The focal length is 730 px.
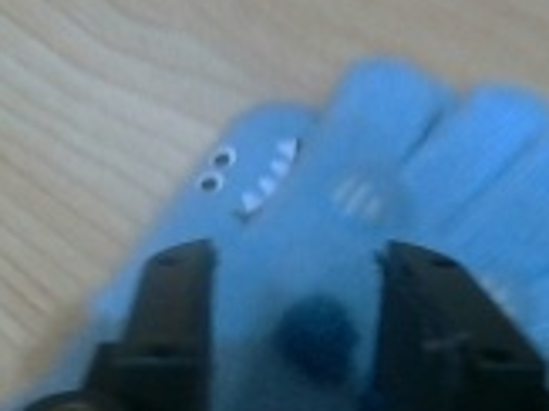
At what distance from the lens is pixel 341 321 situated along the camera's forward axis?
10.7 centimetres

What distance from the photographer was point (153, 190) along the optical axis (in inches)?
6.27

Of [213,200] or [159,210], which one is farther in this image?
[159,210]

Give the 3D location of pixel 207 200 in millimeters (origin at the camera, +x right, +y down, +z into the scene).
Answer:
(-13, -1, 135)

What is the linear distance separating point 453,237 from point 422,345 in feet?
0.158

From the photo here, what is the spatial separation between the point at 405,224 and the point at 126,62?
8.4 centimetres

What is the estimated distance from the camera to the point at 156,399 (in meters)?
0.073

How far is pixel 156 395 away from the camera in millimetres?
73

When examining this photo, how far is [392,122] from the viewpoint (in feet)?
0.489

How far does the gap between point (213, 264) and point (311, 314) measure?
1.9 centimetres

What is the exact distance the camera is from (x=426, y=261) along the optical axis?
9.6 cm

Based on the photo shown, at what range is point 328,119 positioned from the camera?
15.0 cm

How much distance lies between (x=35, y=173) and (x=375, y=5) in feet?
0.296

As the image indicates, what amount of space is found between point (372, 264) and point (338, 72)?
0.071m

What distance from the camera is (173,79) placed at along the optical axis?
173 mm

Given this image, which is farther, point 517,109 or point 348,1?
point 348,1

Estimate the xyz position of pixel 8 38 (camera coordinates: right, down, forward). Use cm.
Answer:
(-6.5, -4.1, 17.9)

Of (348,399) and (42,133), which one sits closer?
(348,399)

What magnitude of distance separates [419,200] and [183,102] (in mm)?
62

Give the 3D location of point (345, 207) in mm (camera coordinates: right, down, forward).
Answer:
(12, 0, 129)

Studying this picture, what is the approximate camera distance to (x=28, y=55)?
17.7 cm

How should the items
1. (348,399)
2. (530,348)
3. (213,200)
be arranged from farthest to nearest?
1. (213,200)
2. (348,399)
3. (530,348)

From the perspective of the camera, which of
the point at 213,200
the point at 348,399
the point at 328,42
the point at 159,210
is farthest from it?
the point at 328,42
